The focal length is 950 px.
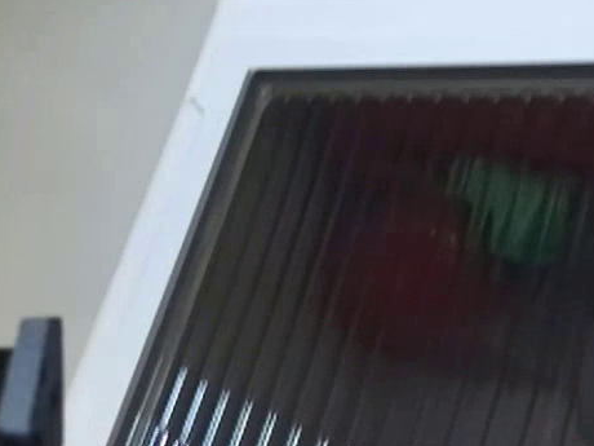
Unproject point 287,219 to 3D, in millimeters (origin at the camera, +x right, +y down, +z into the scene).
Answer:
(-5, -2, 394)

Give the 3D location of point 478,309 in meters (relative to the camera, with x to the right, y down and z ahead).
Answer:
(0.061, 0.030, 0.338)

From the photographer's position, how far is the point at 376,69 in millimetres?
401

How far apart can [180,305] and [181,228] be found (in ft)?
0.121

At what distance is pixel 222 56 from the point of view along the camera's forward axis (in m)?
0.445

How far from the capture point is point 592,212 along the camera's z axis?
33.4cm

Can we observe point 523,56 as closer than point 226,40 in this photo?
Yes

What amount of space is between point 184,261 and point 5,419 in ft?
0.953

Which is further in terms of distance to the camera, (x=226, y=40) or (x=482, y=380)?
(x=226, y=40)

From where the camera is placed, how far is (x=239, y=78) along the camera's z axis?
17.13 inches

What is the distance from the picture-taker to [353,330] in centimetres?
35.7

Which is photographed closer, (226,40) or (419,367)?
(419,367)

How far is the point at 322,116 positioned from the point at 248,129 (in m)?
0.036

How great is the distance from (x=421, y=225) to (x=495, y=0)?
90 mm

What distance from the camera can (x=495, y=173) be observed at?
356 millimetres

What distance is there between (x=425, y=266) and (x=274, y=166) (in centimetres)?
8.7

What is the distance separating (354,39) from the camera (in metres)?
0.407

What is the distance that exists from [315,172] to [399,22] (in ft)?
0.226

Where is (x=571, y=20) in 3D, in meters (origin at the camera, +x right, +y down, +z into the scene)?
(0.095, -0.071, 0.357)

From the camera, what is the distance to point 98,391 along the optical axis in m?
0.395

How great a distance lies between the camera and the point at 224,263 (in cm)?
40.0
